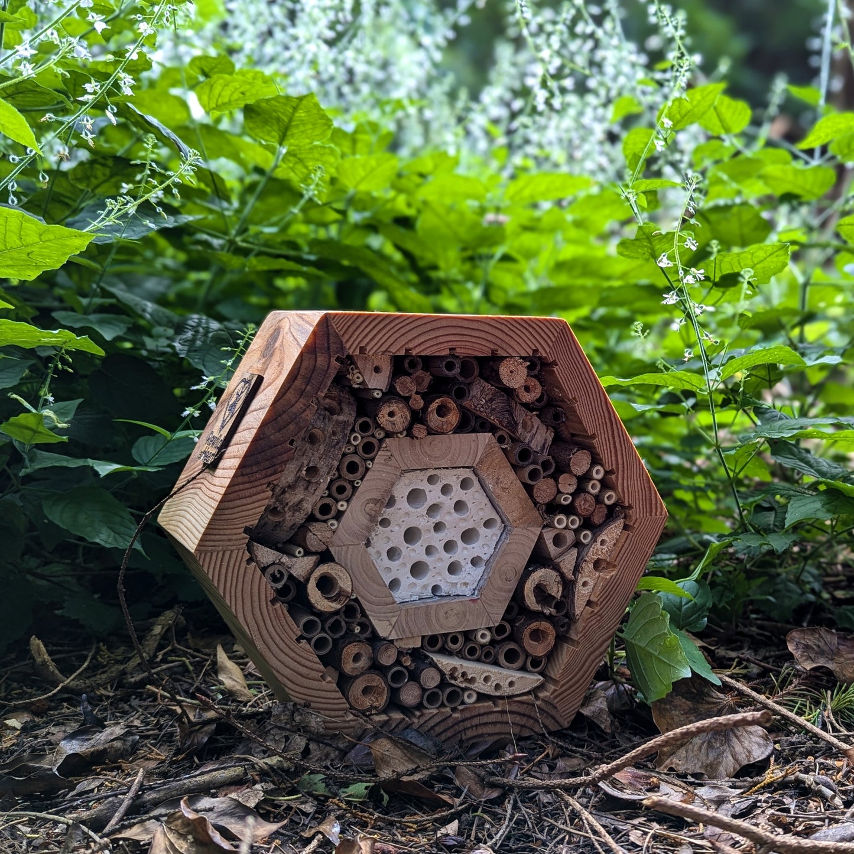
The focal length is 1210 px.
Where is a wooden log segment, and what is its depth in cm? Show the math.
Position in the image: (307, 469)
Endpoints: (266, 544), (347, 392)
Size in pixels = sqrt((347 - 266)**2 + (544 - 392)**2) = 172 px
Real size ~ 9.5 cm
Distance from the camera = focal length * real size / size in pixels = 1210 * 9.5 / 172 = 66.8 cm
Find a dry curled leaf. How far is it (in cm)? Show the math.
Position in the image: (706, 744)
Endpoints: (659, 700), (750, 763)
Size in pixels = sqrt((750 - 659)**2 + (763 - 700)**2) = 111 px
Real size ~ 6.3 cm
Distance from the camera = focal length * real size / size in pixels = 1210 * 6.3 / 111 = 68.7 cm
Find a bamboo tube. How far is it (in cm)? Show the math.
Position in the image: (329, 587)
Endpoints: (318, 610), (340, 564)
Size in pixels = sqrt((340 - 318)**2 + (610 - 564)**2) = 51 px
Real size ~ 2.9 cm
Distance from the camera = focal length * real size / size in pixels = 1210 * 2.9 / 51 = 68.8 cm
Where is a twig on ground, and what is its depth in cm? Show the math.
Position in the image: (642, 750)
Endpoints: (486, 781), (768, 714)
Size in pixels = sqrt((768 - 486)**2 + (781 - 714)**2) = 290 px
Real size ~ 14.8 cm
Distance from the camera = focal length * real size / size in pixels = 1210 * 14.8 / 290 = 61.8 cm
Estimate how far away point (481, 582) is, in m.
0.708
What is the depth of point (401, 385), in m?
0.674
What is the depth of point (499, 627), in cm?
71.9
